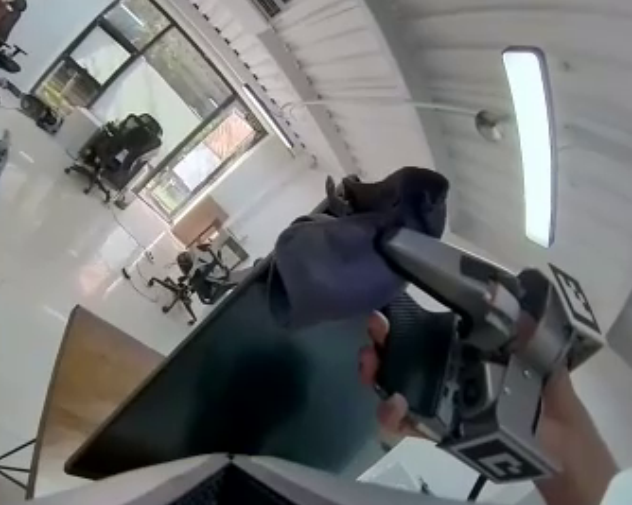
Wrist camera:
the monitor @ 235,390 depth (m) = 0.22
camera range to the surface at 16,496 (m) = 0.32
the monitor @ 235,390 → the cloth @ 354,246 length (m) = 0.15
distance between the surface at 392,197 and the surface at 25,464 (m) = 1.15
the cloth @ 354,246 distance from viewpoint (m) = 0.19
